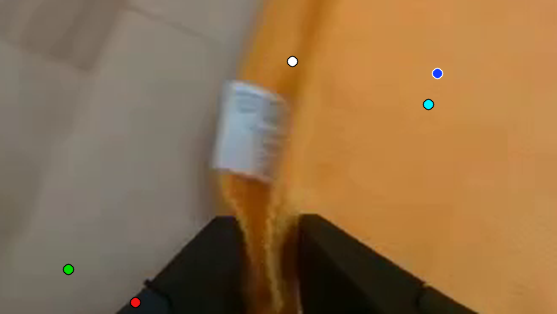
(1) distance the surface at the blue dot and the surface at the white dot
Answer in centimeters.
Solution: Just about 3.9 centimeters.
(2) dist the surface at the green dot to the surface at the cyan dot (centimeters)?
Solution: That's roughly 9.3 centimeters.
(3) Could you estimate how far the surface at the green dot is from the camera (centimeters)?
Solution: Looks like 10.7 centimeters.
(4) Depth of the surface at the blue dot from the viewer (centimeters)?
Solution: The depth is 14.4 centimeters.
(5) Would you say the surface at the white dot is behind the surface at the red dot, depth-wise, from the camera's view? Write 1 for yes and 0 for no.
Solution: 1
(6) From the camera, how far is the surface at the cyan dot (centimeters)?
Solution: It's roughly 14.1 centimeters from the lens.
